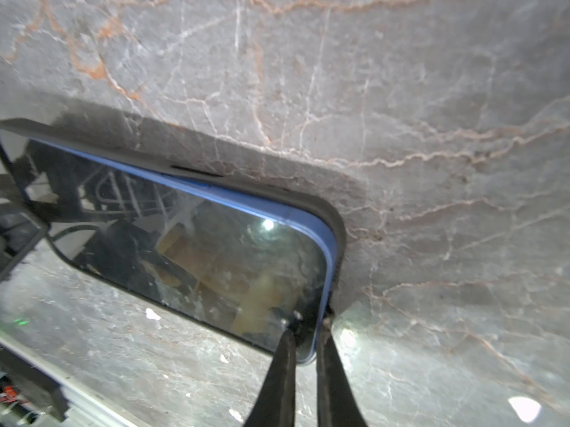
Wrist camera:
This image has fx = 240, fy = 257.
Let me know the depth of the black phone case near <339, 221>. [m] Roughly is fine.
0.08 m
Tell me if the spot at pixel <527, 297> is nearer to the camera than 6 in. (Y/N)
Y
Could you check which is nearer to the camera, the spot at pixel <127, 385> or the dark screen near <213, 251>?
the dark screen near <213, 251>
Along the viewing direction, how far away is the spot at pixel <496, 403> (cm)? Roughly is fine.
9 cm
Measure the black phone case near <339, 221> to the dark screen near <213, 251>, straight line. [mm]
49 mm
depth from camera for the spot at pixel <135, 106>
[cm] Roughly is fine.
9 cm
